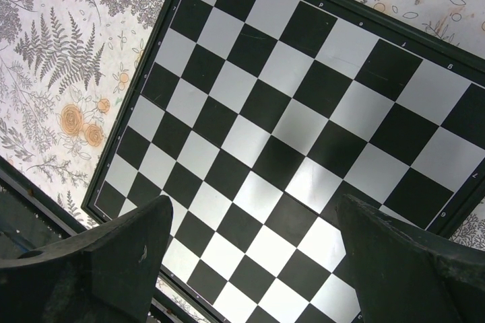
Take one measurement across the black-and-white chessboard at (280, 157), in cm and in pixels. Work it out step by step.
Physical span ≈ 30.1 cm
Edges: (134, 90), (436, 229)
Span in pixels = √((436 - 134)² + (229 - 90)²) = 332 px
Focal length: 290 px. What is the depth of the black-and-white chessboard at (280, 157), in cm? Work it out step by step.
Depth = focal length · physical span / span in pixels = 290 · 30.1 / 332 = 26.3 cm
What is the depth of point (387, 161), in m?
0.224
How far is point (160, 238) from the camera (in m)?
0.130
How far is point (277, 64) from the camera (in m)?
0.247
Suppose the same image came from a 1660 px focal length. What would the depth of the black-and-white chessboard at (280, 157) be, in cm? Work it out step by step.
Depth = focal length · physical span / span in pixels = 1660 · 30.1 / 332 = 150.5 cm
